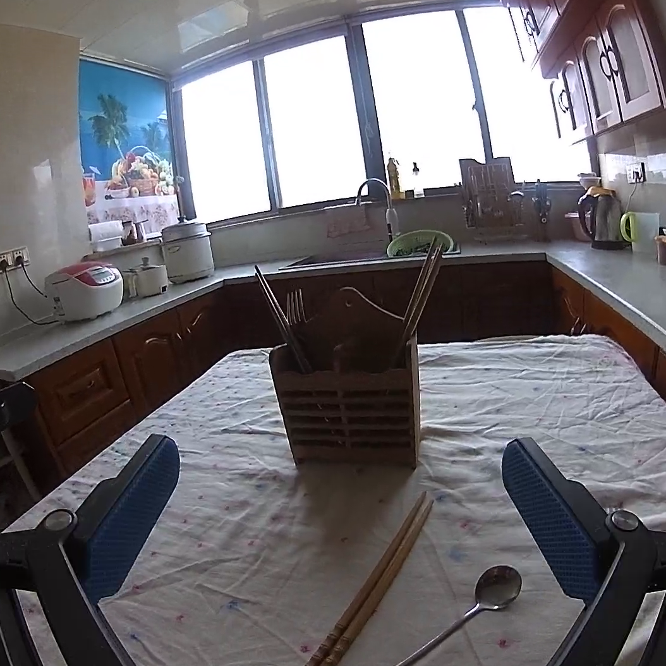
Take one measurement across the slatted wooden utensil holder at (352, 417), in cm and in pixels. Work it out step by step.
Physical span ≈ 14.6 cm
Edge pixels: (281, 411), (419, 402)
Span in pixels = √((419 − 281)² + (411 − 402)²) = 138 px
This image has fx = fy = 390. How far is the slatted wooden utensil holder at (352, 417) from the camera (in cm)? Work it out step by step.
Depth = focal length × physical span / span in pixels = 390 × 14.6 / 138 = 41.3 cm
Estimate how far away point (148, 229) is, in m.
2.177
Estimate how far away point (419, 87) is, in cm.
192.7
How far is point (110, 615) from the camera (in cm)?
21.3
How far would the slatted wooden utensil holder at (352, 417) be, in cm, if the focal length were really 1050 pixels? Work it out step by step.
Depth = focal length × physical span / span in pixels = 1050 × 14.6 / 138 = 111.1 cm
